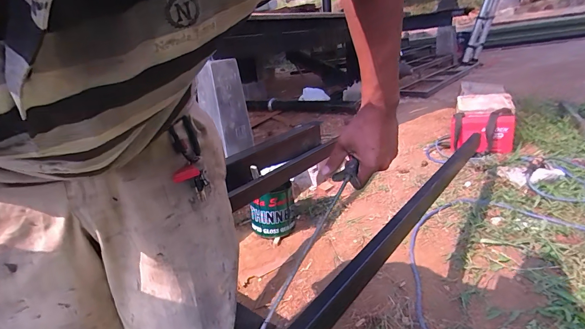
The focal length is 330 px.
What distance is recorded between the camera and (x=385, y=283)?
1.052 meters

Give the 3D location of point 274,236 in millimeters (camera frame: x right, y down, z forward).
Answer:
(-73, 284, 1296)

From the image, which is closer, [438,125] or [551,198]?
[551,198]

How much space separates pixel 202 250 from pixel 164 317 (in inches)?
4.55

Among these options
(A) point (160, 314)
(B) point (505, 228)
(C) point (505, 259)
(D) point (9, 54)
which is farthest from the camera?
(B) point (505, 228)

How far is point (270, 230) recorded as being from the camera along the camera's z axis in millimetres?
1292

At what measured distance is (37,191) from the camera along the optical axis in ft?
1.332

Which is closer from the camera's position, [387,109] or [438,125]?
[387,109]

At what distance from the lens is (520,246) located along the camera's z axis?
1.040 metres

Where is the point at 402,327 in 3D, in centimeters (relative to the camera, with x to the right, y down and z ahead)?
(30.8, 45.6, 91.5)

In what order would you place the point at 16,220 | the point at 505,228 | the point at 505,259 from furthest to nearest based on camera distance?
the point at 505,228
the point at 505,259
the point at 16,220

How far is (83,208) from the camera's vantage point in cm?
42.3

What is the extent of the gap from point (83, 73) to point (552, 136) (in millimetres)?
2044

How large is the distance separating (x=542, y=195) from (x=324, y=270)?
34.58 inches

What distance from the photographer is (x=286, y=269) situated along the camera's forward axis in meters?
1.172

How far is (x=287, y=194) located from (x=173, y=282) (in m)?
0.818

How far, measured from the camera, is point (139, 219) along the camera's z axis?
453mm

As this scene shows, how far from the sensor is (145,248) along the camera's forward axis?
1.524ft

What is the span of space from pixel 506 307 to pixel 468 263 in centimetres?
15.1

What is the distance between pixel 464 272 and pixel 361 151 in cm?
76.0

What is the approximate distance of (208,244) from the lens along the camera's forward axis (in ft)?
1.674

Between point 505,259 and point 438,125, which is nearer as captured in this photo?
point 505,259

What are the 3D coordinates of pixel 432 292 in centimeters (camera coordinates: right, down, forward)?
(42.4, 38.8, 99.7)
